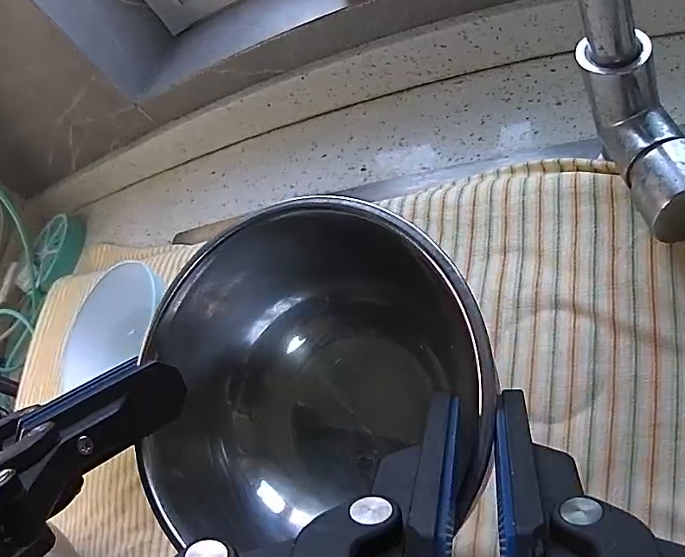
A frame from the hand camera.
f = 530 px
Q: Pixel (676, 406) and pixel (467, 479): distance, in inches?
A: Estimated: 5.3 in.
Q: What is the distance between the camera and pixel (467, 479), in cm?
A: That's 11.1 cm.
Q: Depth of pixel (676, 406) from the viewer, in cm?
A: Approximately 18.7 cm.
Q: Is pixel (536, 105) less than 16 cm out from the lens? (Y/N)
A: N
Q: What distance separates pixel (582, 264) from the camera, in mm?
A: I'd estimate 237 mm.
